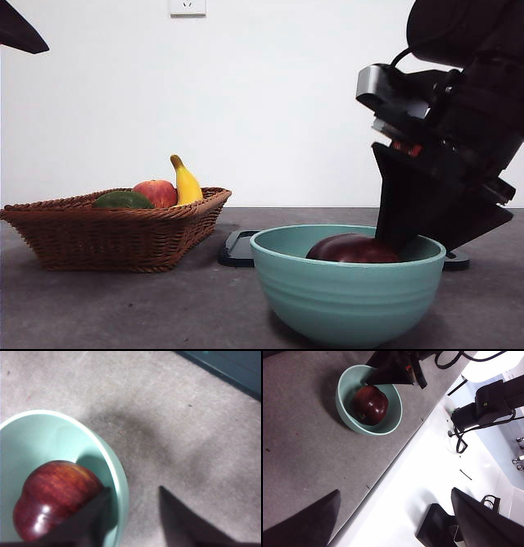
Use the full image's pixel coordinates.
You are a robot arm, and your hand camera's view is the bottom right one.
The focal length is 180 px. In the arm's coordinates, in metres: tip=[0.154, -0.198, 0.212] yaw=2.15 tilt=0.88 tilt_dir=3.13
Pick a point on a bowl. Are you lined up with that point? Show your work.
Bowl: at (343, 410)
Going straight down, the gripper lands at: (324, 506)
Offset right in the picture ~ -0.005 m, after correcting for the viewing angle (in raw pixels, the point is right of the landing spot)
Offset up in the picture ~ 0.130 m
Picture right, in the arm's axes = (cos(yaw), sin(yaw)) = (cos(2.15), sin(2.15)) = (-0.547, 0.837)
Picture up, in the arm's axes = (-sin(yaw), cos(yaw)) = (-0.837, -0.547)
Move = offset right * picture right + offset up * picture up = -0.005 * (-0.547, 0.837) + 0.130 * (-0.837, -0.547) = (-0.106, -0.075) m
Target = tip + move = (0.154, -0.198) + (-0.106, -0.075) = (0.048, -0.273) m
Distance to move = sqrt((-0.106)**2 + (-0.075)**2) = 0.130 m
Lined up (within 0.02 m)? 0.130 >= 0.02, so no
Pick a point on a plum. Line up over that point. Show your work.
Plum: at (370, 404)
Going straight down, the gripper lands at: (324, 506)
Offset right in the picture ~ 0.039 m
Offset up in the picture ~ 0.158 m
Picture right, in the arm's axes = (cos(yaw), sin(yaw)) = (cos(2.15), sin(2.15)) = (-0.547, 0.837)
Picture up, in the arm's axes = (-sin(yaw), cos(yaw)) = (-0.837, -0.547)
Move = offset right * picture right + offset up * picture up = 0.039 * (-0.547, 0.837) + 0.158 * (-0.837, -0.547) = (-0.154, -0.054) m
Target = tip + move = (0.154, -0.198) + (-0.154, -0.054) = (0.000, -0.252) m
Distance to move = sqrt((-0.154)**2 + (-0.054)**2) = 0.163 m
Already lined up (within 0.02 m)? 0.163 >= 0.02, so no
